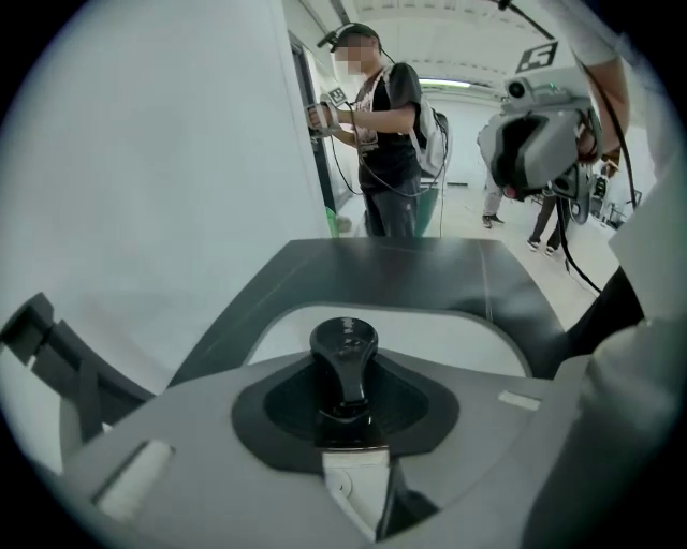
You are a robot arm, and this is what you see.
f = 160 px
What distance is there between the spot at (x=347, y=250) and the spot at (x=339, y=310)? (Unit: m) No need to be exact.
I'd say 0.14 m.
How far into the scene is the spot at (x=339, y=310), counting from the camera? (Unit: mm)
It's 211 mm away.
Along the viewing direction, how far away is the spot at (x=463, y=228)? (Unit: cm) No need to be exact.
It's roughly 175 cm from the lens.
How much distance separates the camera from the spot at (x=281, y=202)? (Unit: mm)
Somewhere near 368 mm.
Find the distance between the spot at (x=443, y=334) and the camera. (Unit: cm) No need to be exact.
Around 16 cm.
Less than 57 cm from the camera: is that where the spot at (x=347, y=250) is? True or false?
true
